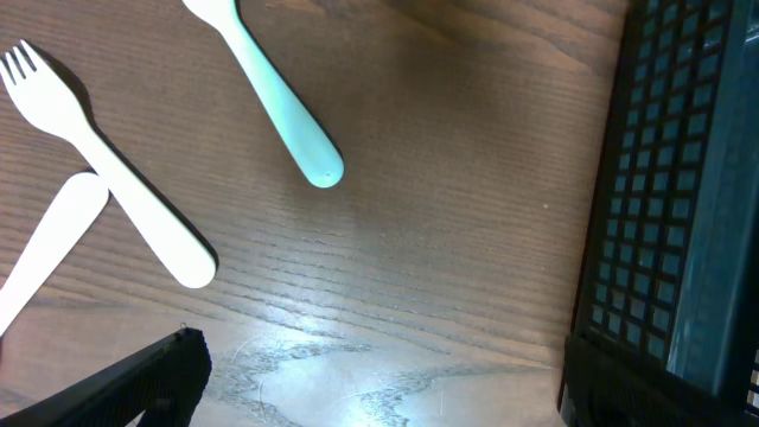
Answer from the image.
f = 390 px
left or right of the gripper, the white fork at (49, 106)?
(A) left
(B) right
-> (A)
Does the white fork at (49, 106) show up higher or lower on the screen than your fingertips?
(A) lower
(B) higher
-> (B)
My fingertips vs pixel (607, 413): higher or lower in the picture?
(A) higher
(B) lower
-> (A)
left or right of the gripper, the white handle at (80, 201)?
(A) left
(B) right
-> (A)
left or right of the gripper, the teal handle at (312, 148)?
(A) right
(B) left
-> (B)
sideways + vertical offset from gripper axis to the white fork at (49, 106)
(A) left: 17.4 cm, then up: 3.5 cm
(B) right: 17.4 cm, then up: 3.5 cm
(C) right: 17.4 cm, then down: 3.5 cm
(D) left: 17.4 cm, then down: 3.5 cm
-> (A)
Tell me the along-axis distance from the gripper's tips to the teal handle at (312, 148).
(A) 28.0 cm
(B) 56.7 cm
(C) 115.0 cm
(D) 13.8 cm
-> (D)
